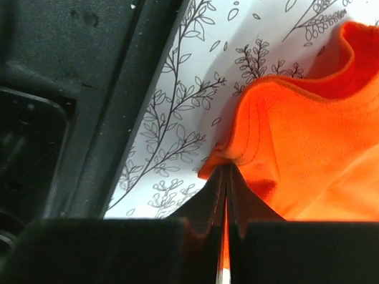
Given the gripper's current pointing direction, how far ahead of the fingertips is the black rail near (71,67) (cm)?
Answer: 1 centimeter.
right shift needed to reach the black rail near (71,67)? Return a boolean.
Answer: False
